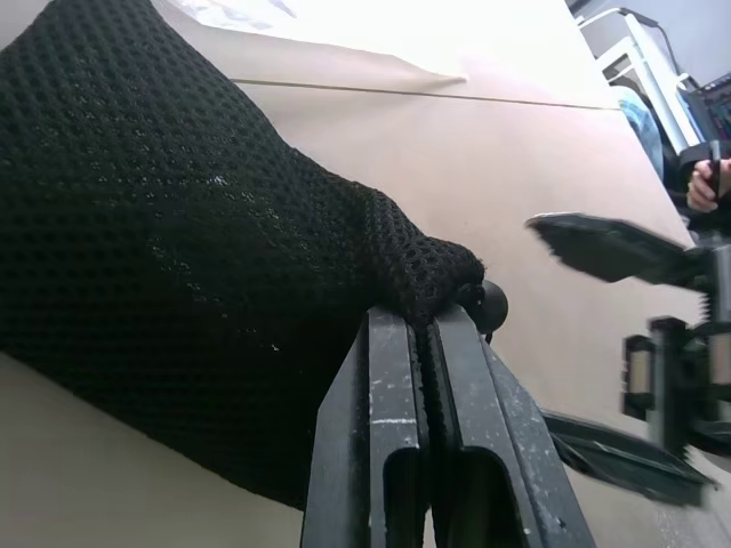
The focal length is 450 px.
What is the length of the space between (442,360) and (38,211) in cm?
9.4

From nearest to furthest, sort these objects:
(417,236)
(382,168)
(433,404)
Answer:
1. (433,404)
2. (417,236)
3. (382,168)

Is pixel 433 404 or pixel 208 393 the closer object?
pixel 433 404

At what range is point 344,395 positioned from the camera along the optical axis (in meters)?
0.064

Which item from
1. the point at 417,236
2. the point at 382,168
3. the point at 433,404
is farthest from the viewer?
the point at 382,168

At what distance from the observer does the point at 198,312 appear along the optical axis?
89 mm

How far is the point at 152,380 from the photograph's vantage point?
0.305 ft

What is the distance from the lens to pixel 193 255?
99mm

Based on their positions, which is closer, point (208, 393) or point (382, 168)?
point (208, 393)

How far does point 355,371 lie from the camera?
0.068 meters

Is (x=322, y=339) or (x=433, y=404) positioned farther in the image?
(x=322, y=339)

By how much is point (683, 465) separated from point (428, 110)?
21.4 cm

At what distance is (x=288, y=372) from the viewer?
93 millimetres

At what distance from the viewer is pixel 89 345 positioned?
9.8 centimetres

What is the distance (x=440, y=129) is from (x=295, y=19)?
0.110 m

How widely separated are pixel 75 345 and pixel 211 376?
36 mm

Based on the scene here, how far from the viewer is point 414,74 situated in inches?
10.61

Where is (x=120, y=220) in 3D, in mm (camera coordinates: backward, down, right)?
(-94, -12, -51)

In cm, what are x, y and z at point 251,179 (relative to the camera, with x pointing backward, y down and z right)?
(-9.5, -2.0, -2.4)

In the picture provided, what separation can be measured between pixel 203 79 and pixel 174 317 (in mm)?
53

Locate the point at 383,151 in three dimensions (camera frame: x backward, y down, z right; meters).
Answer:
(-0.230, -0.063, 0.009)

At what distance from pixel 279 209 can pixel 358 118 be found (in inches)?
5.81

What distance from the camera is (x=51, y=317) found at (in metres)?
0.102
